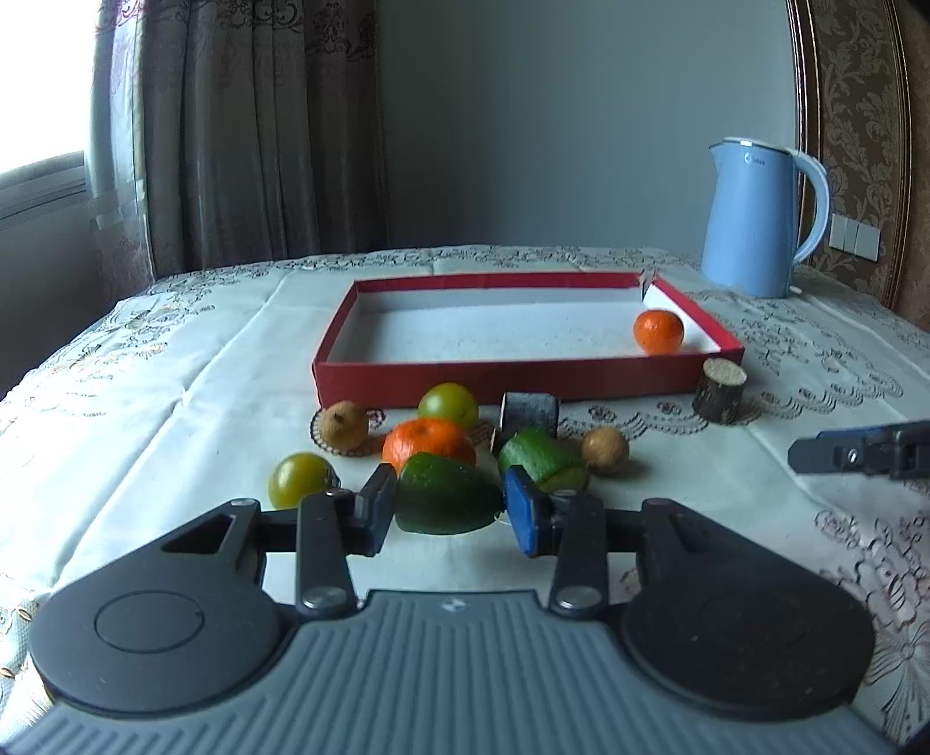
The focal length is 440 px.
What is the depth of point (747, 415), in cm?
26.0
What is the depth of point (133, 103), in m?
0.497
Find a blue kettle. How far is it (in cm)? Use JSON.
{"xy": [754, 252], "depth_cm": 49.9}
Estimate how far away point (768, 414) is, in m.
0.260
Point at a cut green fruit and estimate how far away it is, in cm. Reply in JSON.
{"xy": [550, 465], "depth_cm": 19.0}
